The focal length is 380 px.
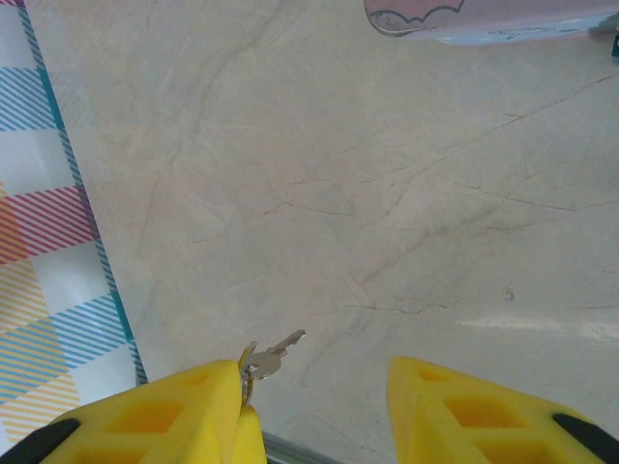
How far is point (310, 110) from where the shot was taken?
0.255 metres

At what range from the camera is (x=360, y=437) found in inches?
12.19

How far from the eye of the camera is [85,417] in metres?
0.064

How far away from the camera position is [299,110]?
261mm

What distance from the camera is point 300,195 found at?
28.1cm

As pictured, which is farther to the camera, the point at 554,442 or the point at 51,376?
the point at 51,376

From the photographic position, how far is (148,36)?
0.344m

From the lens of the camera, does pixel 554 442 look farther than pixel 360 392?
No

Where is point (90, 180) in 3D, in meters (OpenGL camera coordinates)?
(-0.287, 0.071, -0.505)

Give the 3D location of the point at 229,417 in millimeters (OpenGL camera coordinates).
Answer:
(-17, -41, -85)

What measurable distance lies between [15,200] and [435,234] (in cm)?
56.1

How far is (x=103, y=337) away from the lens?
587 mm

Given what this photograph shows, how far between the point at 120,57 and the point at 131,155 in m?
0.099

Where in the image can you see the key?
(273, 353)

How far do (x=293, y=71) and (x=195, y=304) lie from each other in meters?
0.272

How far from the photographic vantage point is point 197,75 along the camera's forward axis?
0.317 m

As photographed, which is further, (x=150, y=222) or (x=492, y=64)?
(x=150, y=222)

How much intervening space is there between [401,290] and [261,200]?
13.2 centimetres
